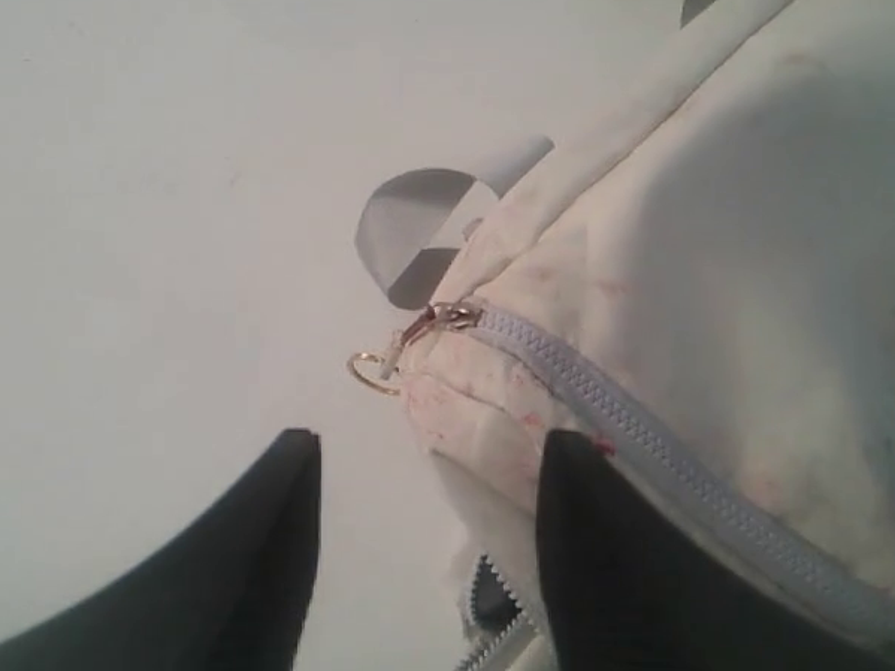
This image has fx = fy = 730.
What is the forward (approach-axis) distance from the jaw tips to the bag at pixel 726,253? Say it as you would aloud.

six inches

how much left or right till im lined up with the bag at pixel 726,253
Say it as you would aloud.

right: four inches

